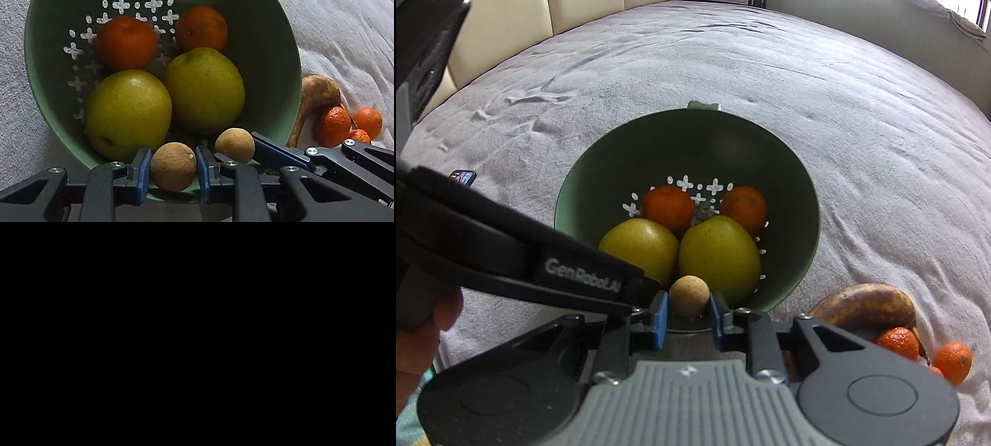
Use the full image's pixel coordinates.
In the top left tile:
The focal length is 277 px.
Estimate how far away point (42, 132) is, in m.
0.180
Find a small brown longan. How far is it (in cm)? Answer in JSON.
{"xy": [173, 166], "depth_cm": 13.0}
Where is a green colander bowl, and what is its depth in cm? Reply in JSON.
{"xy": [263, 18], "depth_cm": 21.9}
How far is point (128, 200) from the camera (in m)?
0.099
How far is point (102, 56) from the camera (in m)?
0.196
